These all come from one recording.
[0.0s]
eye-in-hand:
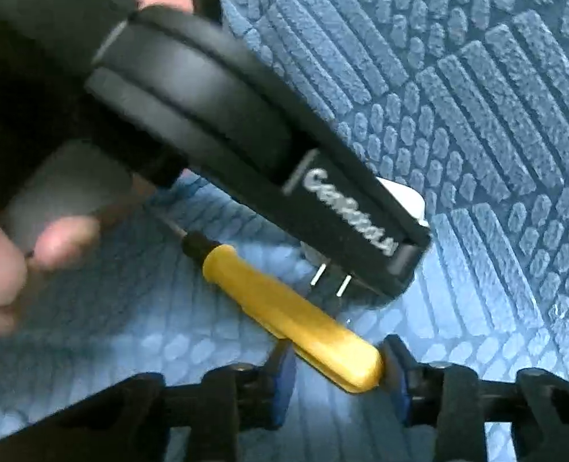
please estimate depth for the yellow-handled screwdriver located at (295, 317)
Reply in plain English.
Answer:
About 16.5 cm from the camera.
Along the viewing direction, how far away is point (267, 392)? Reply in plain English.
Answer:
Roughly 9.7 cm from the viewpoint.
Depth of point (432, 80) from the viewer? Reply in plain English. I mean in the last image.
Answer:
About 15.0 cm from the camera.
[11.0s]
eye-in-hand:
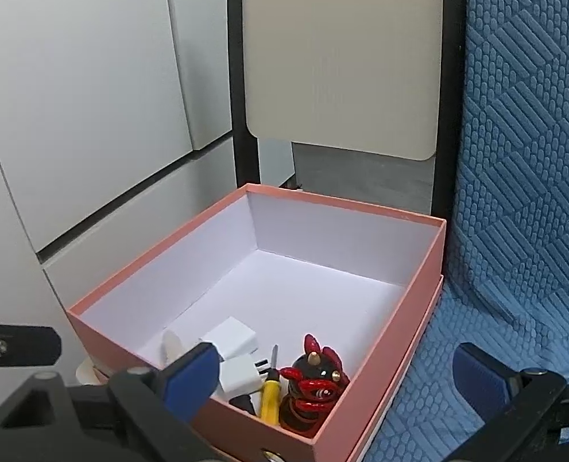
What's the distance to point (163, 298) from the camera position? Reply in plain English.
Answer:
Its depth is about 53.8 cm.
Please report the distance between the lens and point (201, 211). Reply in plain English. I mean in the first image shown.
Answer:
The camera is 23.8 cm from point (201, 211).
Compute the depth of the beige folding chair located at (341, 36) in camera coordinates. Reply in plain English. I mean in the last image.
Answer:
Around 49.6 cm.
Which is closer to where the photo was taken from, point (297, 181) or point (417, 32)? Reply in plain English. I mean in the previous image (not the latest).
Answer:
Should be point (297, 181).
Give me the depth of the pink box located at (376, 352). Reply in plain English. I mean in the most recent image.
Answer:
33.1 cm or so.
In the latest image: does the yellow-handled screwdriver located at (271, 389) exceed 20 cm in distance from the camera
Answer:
yes
